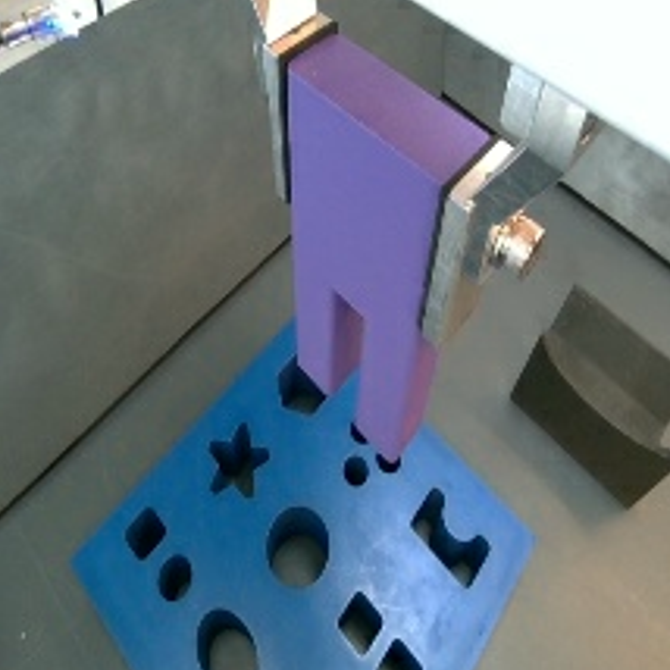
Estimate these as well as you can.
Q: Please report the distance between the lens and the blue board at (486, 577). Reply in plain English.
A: The blue board at (486, 577) sits 328 millimetres from the camera.
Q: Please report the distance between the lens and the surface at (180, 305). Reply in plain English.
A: The surface at (180, 305) sits 454 millimetres from the camera.
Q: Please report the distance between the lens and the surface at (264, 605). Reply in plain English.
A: The surface at (264, 605) sits 315 millimetres from the camera.
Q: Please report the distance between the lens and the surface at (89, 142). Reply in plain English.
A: The surface at (89, 142) sits 398 millimetres from the camera.
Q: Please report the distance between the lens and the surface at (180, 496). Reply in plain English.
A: The surface at (180, 496) sits 344 millimetres from the camera.
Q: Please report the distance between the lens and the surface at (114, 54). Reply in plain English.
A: The surface at (114, 54) sits 400 millimetres from the camera.
